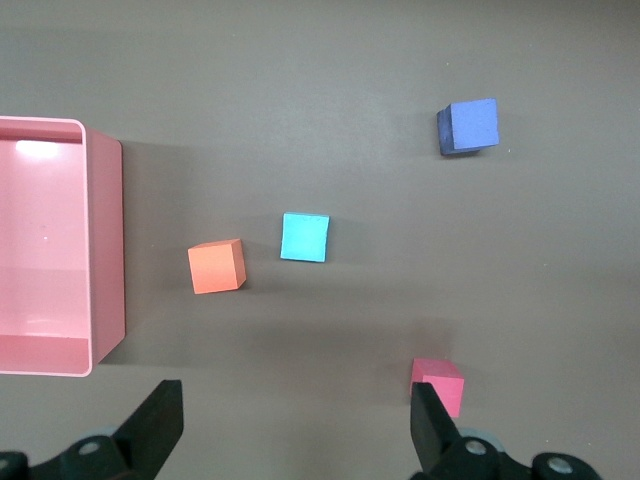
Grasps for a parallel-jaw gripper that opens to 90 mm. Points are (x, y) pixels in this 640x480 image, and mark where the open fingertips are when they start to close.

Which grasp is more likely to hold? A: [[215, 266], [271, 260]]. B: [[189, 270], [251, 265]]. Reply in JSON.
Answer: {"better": "B", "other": "finger_hits_object"}

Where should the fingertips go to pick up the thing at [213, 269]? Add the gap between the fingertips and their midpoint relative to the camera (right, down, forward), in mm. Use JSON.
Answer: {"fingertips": [[190, 275], [248, 256]], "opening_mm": 86, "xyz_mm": [-146, 31, 543]}

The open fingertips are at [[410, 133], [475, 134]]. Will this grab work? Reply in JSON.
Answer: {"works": false, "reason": "finger_hits_object"}

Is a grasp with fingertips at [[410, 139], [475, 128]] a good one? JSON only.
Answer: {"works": false, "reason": "finger_hits_object"}

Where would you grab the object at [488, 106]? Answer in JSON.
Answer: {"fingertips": [[461, 95], [471, 161]]}

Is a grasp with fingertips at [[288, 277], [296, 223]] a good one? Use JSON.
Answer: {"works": false, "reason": "finger_hits_object"}

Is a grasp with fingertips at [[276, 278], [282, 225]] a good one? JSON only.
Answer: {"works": false, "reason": "finger_hits_object"}

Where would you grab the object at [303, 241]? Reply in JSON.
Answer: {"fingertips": [[277, 233], [333, 237]]}

